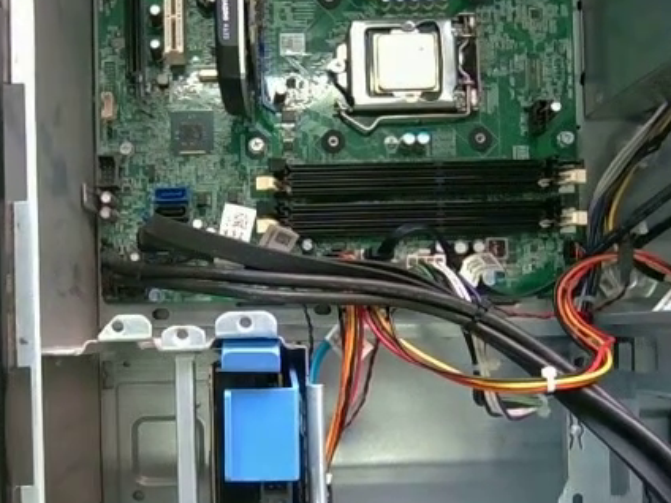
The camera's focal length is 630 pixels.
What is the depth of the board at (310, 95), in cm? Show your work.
True span ~ 24.3 cm
Endpoints: (100, 101), (573, 89)
Span in pixels = sqrt((573 - 100)**2 + (101 - 89)**2) = 473 px
Distance = focal length * true span / span in pixels = 630 * 24.3 / 473 = 32.4 cm
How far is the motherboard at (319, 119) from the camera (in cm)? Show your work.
True span ~ 24.4 cm
Endpoints: (98, 119), (575, 119)
Span in pixels = 575 - 98 = 477 px
Distance = focal length * true span / span in pixels = 630 * 24.4 / 477 = 32.2 cm
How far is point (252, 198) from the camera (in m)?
0.318
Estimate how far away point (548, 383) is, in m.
0.233
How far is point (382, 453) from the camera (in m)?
0.333
